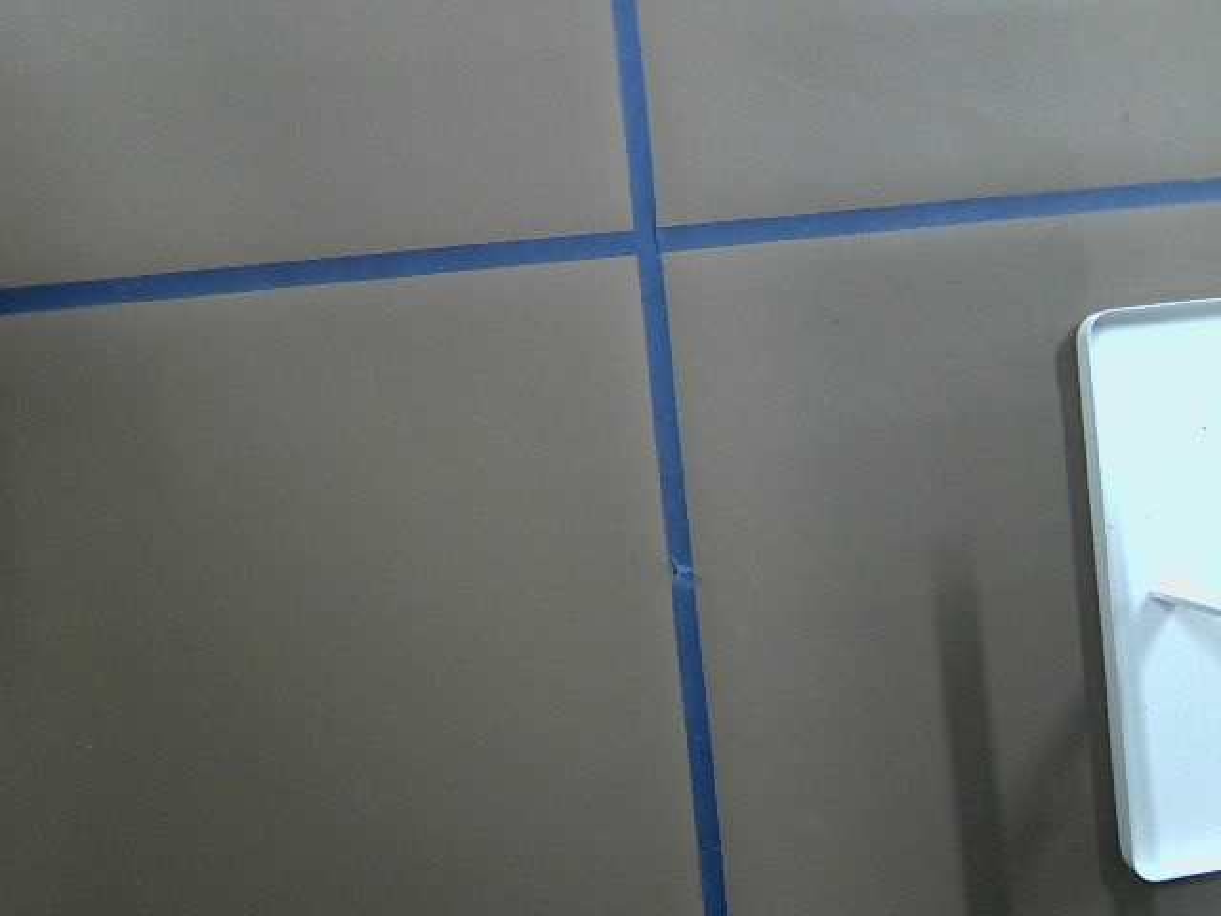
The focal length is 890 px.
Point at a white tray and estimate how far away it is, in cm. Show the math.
Pixel: (1151, 357)
Opposite edges: (1149, 306), (1149, 878)
Size in pixels = 878 - 306 = 572 px
Real size ~ 24.3 cm
Depth = focal length * real size / size in pixels = 890 * 24.3 / 572 = 37.8 cm
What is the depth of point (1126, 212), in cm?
37.0
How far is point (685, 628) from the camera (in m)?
0.362
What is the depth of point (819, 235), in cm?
36.1
